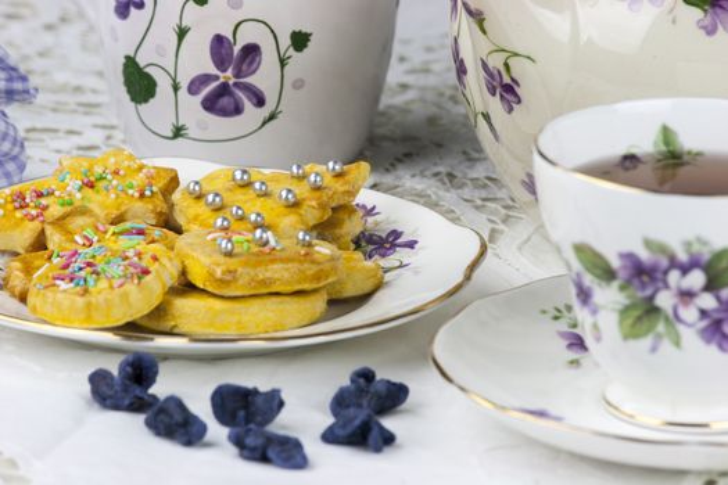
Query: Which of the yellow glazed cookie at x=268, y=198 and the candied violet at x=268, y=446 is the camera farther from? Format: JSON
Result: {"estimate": "yellow glazed cookie"}
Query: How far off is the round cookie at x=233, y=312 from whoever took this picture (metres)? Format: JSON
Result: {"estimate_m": 0.671}
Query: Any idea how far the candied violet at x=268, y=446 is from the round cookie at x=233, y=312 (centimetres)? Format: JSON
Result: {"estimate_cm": 5.9}
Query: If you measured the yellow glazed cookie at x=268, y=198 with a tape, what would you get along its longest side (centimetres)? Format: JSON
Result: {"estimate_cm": 6.1}
